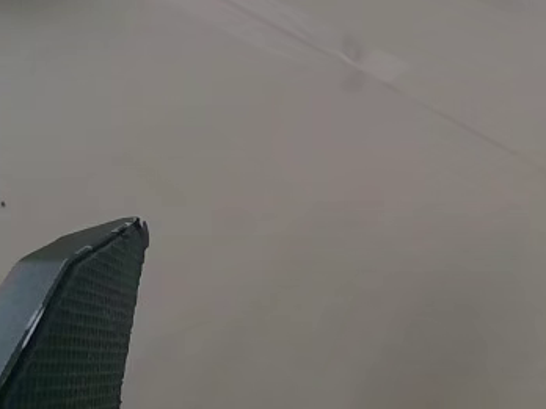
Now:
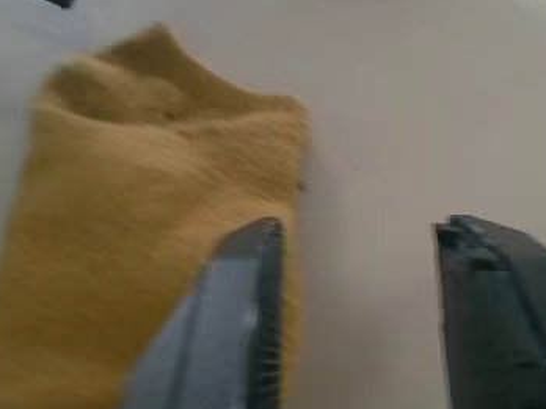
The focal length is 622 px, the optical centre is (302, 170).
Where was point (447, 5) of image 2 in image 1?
[112, 19]
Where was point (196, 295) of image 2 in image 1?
on the gripper
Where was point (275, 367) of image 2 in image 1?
on the gripper
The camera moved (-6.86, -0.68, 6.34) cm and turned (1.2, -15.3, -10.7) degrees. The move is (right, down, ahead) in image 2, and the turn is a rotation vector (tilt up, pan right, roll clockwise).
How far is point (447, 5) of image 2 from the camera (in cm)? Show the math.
Same point in image 1: (112, 19)
Lens distortion: small
With the camera's turn undone = (112, 19) rotated by (-1.2, 15.3, 10.7) degrees = (312, 22)
Disparity in x = 312 - 447 = -135 px
Pixels from centre = 312 - 302 = 10 px
Depth = (focal length × move right - pixels from centre × move ahead) / disparity = (622 × (-6.86) - 10 × 6.34) / (-135) = (-4266.92 - 63.4) / (-135) = -4330.32 / (-135) = 32.1 cm
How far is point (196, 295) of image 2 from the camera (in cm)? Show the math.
Same point in image 1: it moves with the camera, so can't triangulate
Depth ≈ 7.2 cm
